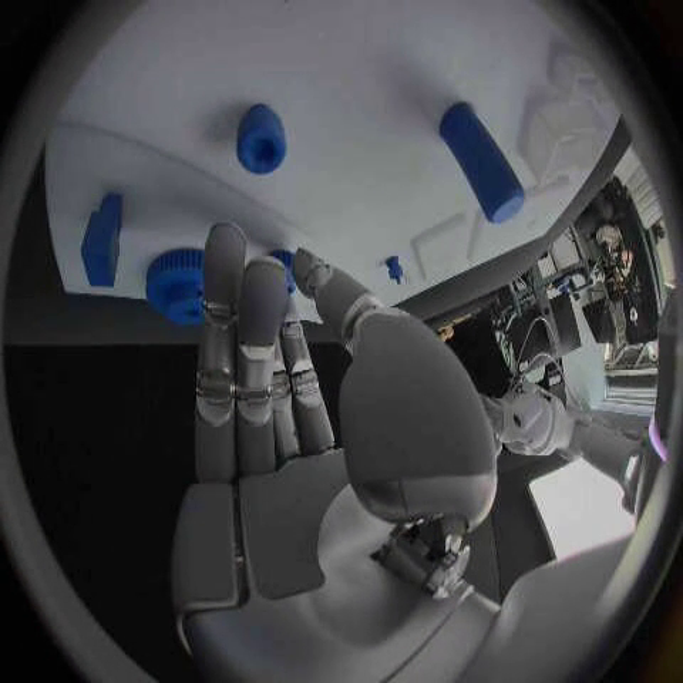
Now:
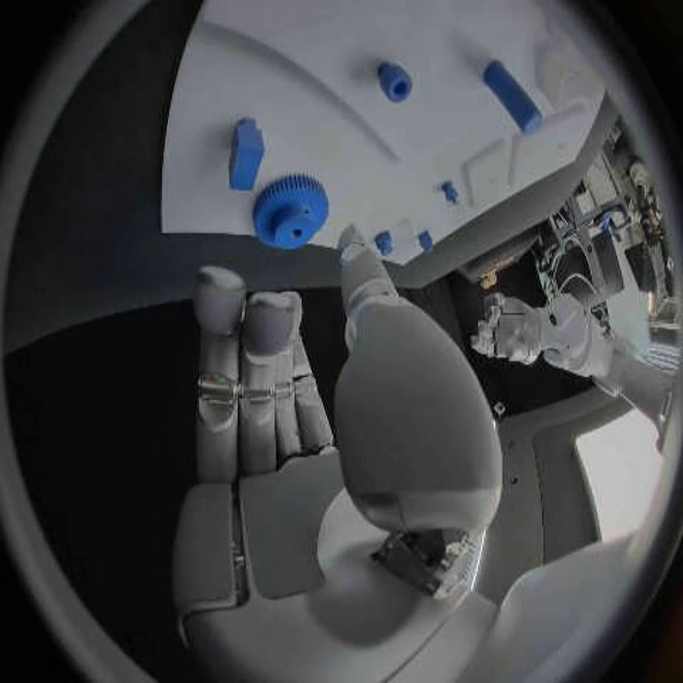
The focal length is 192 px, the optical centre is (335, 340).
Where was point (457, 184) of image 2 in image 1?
[404, 260]
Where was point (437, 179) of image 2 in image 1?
[380, 256]
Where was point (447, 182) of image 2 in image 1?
[391, 258]
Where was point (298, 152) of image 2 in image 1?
[185, 225]
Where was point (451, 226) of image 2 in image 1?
[397, 298]
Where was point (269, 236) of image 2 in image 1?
[163, 311]
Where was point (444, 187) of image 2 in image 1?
[388, 262]
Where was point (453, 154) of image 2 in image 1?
[398, 229]
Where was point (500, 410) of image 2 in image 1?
hidden
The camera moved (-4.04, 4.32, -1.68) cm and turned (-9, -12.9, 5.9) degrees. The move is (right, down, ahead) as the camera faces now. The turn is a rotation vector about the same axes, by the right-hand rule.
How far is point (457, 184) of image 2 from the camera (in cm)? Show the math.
Same point in image 1: (404, 260)
Lens distortion: too large to triangulate
Depth by eye ≈ 16.5 cm
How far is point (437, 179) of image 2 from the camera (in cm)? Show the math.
Same point in image 1: (380, 256)
Lens distortion: too large to triangulate
Depth by eye ≈ 15.5 cm
